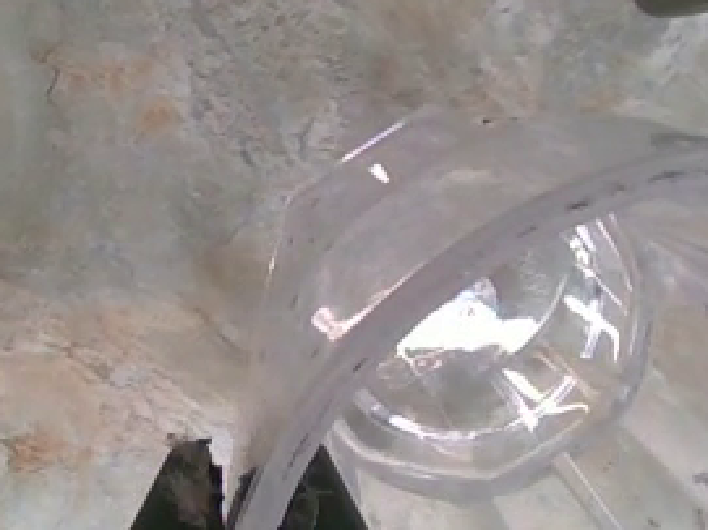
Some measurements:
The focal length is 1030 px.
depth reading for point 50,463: 169 mm.
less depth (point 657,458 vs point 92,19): Point 92,19.
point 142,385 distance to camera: 173 mm.
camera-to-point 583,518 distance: 202 mm.
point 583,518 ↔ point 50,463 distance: 99 mm.
